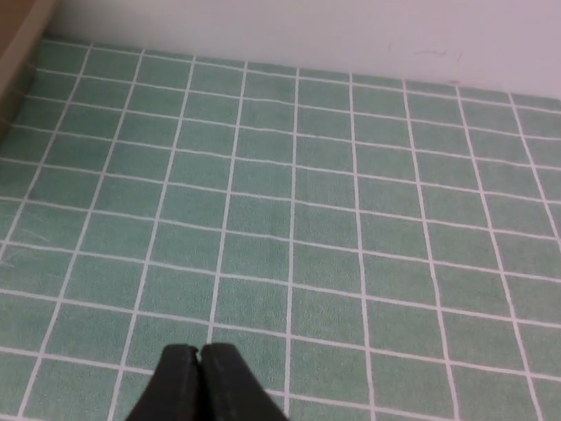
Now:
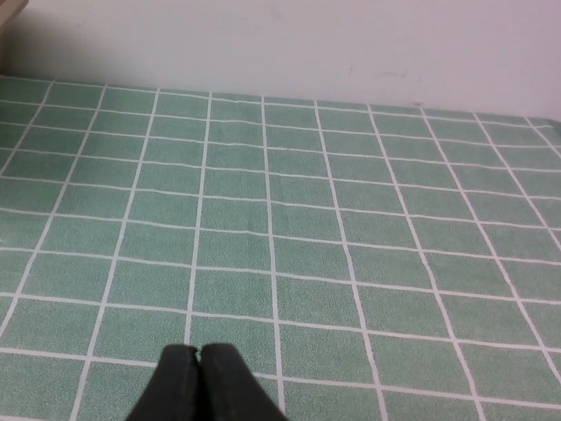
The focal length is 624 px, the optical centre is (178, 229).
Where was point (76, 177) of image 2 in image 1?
[113, 167]
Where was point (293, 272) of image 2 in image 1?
[308, 283]
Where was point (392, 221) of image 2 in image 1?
[408, 227]
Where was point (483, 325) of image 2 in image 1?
[477, 347]
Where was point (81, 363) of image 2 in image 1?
[115, 372]
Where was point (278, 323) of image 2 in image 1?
[290, 338]
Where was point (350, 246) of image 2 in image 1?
[365, 254]
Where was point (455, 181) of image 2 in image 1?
[477, 181]
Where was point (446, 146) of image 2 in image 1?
[475, 136]
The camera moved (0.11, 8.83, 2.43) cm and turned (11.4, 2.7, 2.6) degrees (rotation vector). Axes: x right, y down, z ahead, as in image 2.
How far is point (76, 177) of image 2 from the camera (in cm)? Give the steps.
In image 1: (113, 167)
Lens distortion: small
Without the rotation = (113, 167) rotated by (-11.4, -2.7, -2.6) degrees = (83, 295)
Parallax in y = 295 - 177 = 118 px
Pixels from centre = 295 - 229 = 66 px
Depth = (focal length × move down - pixels from centre × move ahead) / parallax = (624 × 8.83 - 66 × 2.43) / 118 = (5509.92 - 160.38) / 118 = 5349.54 / 118 = 45.3 cm
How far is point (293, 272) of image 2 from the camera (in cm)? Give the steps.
In image 1: (308, 283)
Lens distortion: small
Without the rotation = (308, 283) rotated by (-11.4, -2.7, -2.6) degrees = (287, 405)
Parallax in y = 405 - 272 = 133 px
Pixels from centre = 405 - 229 = 176 px
Depth = (focal length × move down - pixels from centre × move ahead) / parallax = (624 × 8.83 - 176 × 2.43) / 133 = (5509.92 - 427.68) / 133 = 5082.24 / 133 = 38.2 cm
